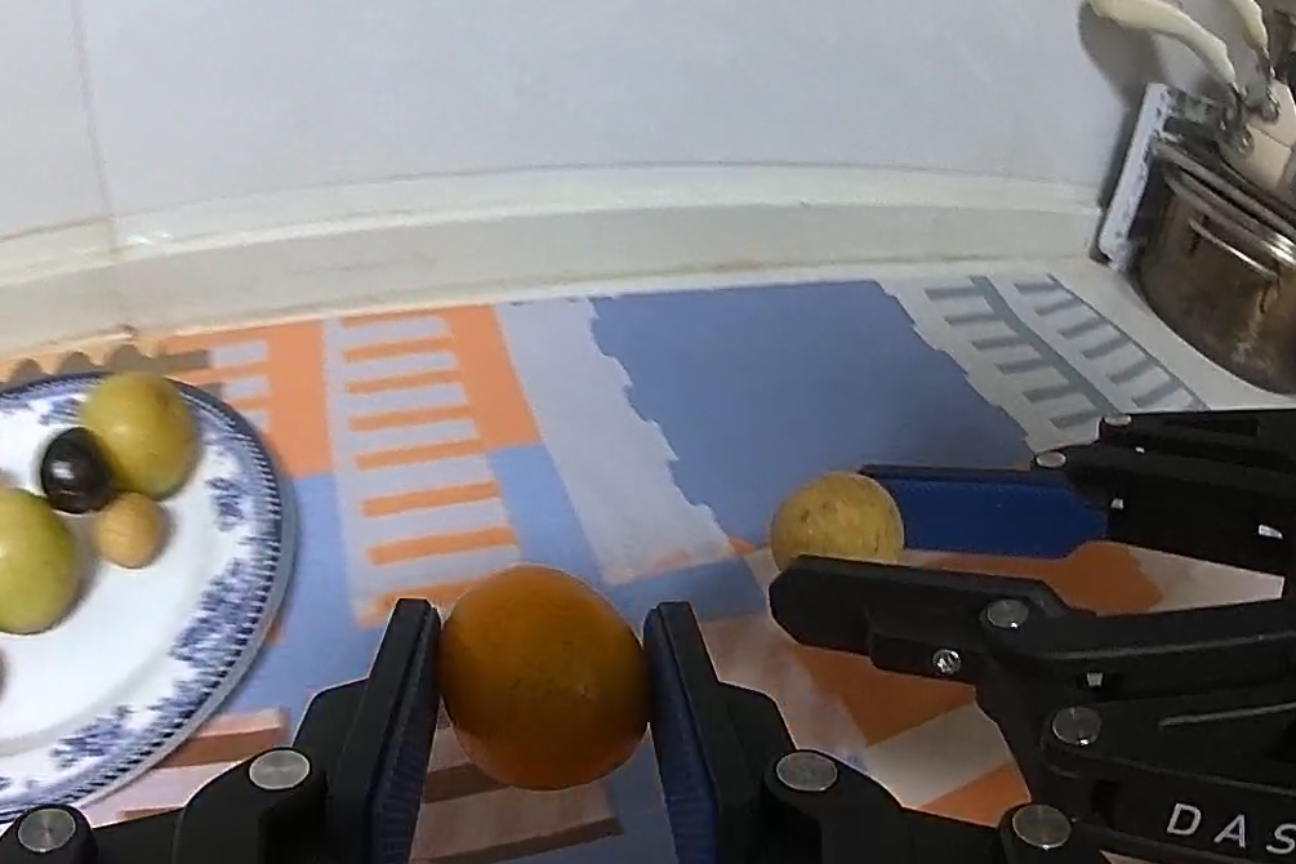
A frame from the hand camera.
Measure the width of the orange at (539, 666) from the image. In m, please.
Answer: 0.030 meters.
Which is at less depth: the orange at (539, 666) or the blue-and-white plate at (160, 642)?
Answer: The orange.
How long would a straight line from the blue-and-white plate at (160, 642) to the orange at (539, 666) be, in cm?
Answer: 17.4 centimeters.
